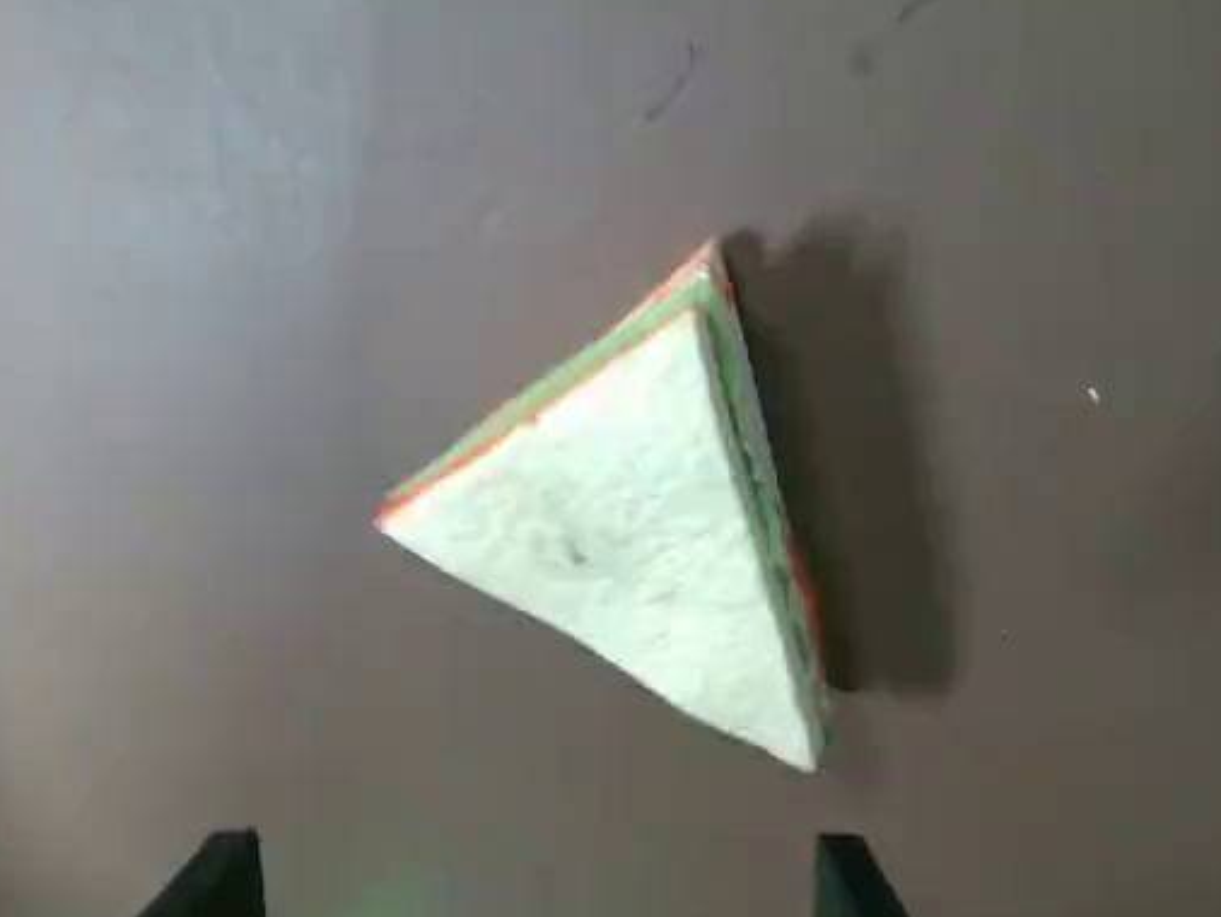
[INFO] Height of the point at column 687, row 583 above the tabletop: 4.5 centimeters
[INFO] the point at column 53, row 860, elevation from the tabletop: 0.0 centimeters
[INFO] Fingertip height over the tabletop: 15.0 centimeters
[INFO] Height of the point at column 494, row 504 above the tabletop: 4.9 centimeters
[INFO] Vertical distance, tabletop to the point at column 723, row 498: 4.5 centimeters
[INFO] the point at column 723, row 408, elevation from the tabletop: 4.2 centimeters
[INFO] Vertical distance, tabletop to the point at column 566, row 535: 4.7 centimeters
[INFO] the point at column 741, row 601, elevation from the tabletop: 4.4 centimeters
